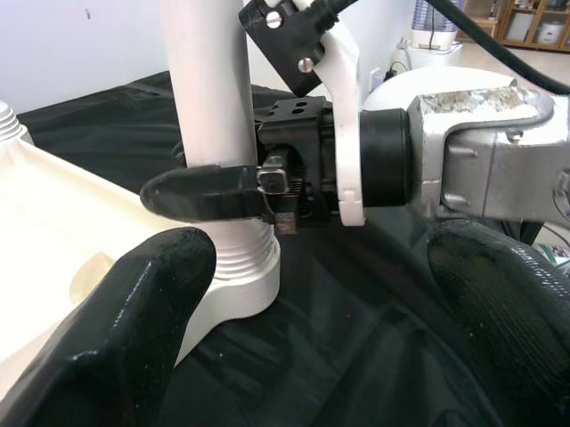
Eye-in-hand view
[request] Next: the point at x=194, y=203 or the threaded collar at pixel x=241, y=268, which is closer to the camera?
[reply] point at x=194, y=203
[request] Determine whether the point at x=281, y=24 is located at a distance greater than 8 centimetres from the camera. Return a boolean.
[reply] true
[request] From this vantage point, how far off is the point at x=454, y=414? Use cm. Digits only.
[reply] 18.7
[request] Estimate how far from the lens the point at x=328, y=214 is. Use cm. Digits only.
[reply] 15.7
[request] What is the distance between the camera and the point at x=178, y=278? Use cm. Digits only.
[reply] 7.8
